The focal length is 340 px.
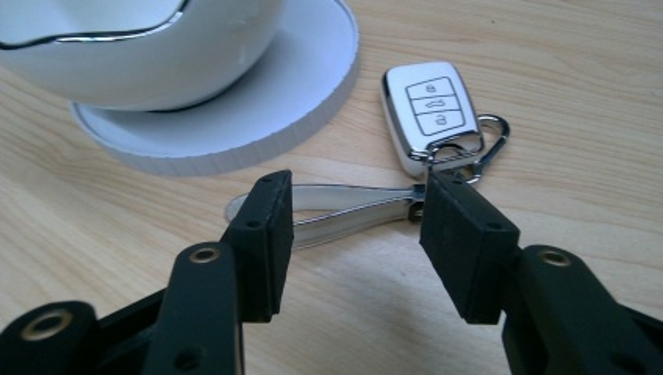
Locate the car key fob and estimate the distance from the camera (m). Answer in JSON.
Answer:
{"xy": [429, 113], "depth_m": 0.151}

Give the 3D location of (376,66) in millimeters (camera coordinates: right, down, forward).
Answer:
(27, -71, 200)

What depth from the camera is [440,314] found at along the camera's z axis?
0.409 feet

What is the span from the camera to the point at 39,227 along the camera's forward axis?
15.8 centimetres

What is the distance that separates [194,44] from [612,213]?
0.18 m

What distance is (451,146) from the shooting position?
0.471 ft

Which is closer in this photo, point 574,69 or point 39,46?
point 39,46

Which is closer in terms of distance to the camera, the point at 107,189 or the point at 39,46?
the point at 39,46

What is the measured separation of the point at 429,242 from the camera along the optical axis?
9.5cm

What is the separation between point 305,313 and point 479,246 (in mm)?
79

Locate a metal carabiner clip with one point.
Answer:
[488, 144]

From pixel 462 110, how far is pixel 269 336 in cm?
12.3

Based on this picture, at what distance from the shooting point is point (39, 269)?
0.15 meters

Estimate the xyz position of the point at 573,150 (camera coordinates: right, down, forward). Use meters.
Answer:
(0.114, -0.017, 0.159)

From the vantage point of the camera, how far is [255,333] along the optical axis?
0.413 ft

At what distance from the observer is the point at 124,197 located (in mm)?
163

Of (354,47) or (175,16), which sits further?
(354,47)

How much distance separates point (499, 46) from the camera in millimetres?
202

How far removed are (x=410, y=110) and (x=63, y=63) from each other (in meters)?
0.13
